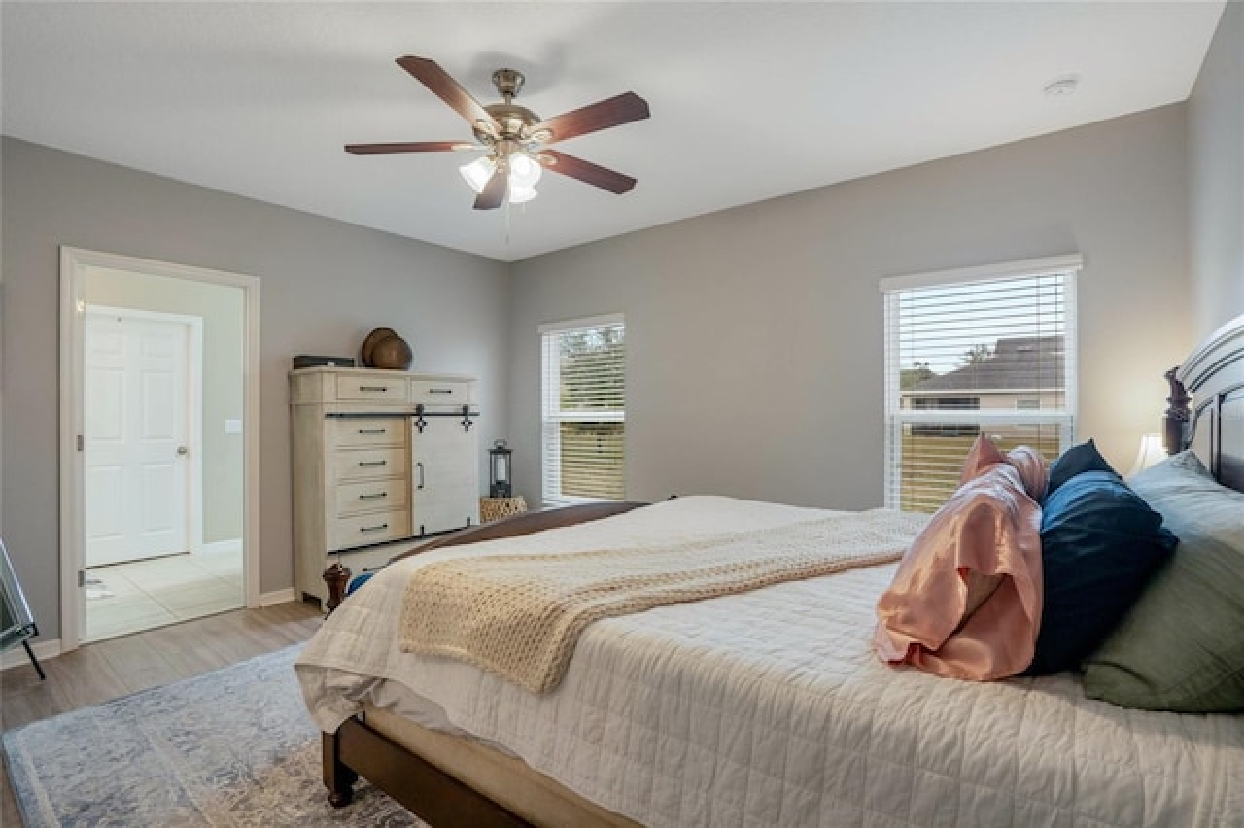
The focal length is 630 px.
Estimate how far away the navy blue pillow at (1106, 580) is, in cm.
102.0
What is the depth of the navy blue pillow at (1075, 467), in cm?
174.0
